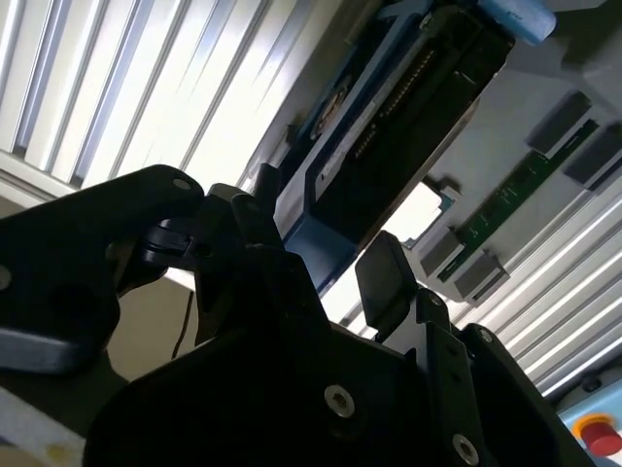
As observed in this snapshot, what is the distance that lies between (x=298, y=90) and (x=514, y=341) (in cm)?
28.8

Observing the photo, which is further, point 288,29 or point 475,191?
point 475,191

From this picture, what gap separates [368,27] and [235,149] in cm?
11.3

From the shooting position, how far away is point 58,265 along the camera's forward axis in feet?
0.222

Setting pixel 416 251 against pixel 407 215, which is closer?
pixel 407 215

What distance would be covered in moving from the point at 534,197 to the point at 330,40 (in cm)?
17.8

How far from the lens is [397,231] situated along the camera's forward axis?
26.9 cm

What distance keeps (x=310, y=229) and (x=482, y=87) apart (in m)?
0.061

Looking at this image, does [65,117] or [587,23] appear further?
[65,117]

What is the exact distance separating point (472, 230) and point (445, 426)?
22.3cm

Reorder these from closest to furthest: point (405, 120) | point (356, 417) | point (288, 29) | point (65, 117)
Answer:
point (356, 417) → point (405, 120) → point (288, 29) → point (65, 117)

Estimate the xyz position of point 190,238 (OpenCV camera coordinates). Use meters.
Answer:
(-0.035, 0.002, 0.110)

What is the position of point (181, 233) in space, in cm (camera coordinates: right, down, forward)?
(-3.7, 0.0, 10.9)

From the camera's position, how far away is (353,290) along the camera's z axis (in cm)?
31.9

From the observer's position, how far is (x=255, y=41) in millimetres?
231

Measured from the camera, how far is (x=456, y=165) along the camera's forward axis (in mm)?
260

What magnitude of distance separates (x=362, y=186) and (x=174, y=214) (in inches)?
2.09

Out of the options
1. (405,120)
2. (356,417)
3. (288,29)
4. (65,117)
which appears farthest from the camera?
(65,117)

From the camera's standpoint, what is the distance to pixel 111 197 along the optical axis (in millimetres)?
88

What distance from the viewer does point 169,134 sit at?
259mm

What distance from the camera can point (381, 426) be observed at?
6.8cm

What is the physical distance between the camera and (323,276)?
4.89 inches

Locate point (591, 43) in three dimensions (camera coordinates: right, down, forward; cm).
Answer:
(8.2, -5.5, 11.1)
